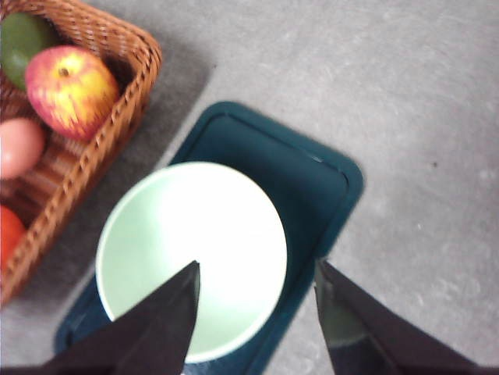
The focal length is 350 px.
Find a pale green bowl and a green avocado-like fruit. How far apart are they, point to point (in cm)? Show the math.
Pale green bowl: at (201, 212), depth ≈ 28.7 cm
Green avocado-like fruit: at (28, 34), depth ≈ 30.3 cm
Gap in the image plane ≈ 21.5 cm
Depth gap = 30.3 - 28.7 = 1.6 cm
Distance = sqrt(gap in the image plane^2 + depth gap^2) = sqrt(21.5^2 + 1.6^2) = 21.6 cm
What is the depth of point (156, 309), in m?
0.089
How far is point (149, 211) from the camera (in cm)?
27.2
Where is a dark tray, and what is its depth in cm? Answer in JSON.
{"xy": [313, 183], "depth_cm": 30.1}
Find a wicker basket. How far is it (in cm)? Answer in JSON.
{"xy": [44, 195], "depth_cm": 32.5}
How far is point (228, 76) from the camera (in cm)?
34.0
